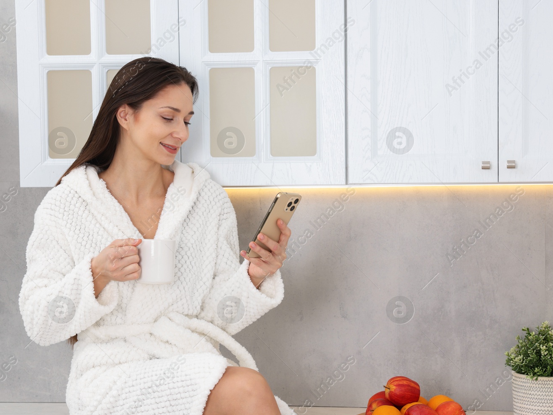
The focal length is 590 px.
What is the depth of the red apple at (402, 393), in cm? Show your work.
Opposite edges: (384, 391), (420, 391)
Real span ≈ 9.0 cm
Span in the image = 420 - 384 = 36 px
Distance = focal length · real span / span in the image = 590 · 9.0 / 36 = 147.5 cm
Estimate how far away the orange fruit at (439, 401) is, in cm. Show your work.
Opposite edges: (429, 406), (448, 396)
Real span ≈ 5.6 cm
Span in the image = √((448 - 429)² + (406 - 396)²) = 21 px
Distance = focal length · real span / span in the image = 590 · 5.6 / 21 = 157.3 cm
